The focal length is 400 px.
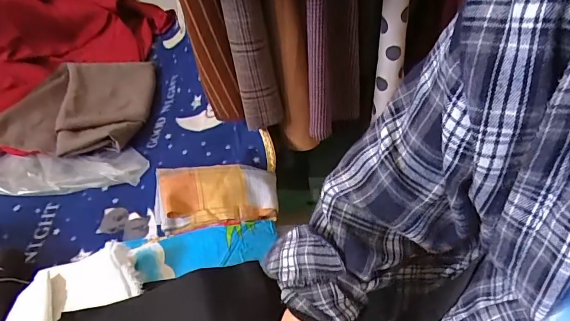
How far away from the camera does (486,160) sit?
22.8 centimetres

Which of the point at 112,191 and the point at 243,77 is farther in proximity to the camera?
the point at 112,191

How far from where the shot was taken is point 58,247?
0.62m

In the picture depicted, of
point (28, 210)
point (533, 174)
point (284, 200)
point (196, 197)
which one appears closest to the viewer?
point (533, 174)

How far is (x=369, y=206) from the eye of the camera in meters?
0.32

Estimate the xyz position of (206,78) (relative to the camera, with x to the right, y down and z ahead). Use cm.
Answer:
(-12.6, -13.3, 66.1)

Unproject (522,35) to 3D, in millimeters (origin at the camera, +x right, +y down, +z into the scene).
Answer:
(122, -65, 199)

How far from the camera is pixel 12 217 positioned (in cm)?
66.4

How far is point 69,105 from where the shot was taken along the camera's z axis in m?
0.80

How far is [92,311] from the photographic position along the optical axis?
0.46m

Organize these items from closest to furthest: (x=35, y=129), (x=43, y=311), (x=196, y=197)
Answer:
(x=43, y=311) < (x=196, y=197) < (x=35, y=129)

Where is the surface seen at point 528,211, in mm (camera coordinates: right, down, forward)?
(146, 31, 230)

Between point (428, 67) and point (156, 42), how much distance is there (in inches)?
35.48

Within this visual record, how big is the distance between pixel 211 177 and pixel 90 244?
0.670ft

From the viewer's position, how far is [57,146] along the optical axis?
0.73m

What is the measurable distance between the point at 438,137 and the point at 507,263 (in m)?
0.10

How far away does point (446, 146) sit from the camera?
0.26m

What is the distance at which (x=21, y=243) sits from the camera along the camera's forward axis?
0.63 meters

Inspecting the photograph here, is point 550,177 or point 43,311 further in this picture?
point 43,311

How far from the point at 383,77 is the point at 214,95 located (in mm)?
295

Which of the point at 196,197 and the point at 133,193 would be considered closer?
the point at 196,197

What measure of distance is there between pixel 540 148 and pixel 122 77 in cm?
83.1

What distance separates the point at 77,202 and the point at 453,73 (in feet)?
2.12
